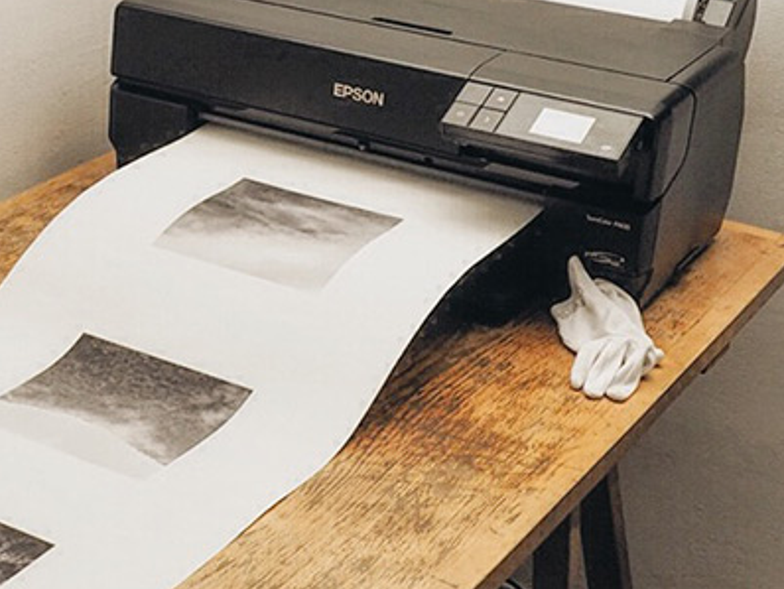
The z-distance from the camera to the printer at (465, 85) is 2.61 m.
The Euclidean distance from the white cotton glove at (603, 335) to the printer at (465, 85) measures 0.27 m.
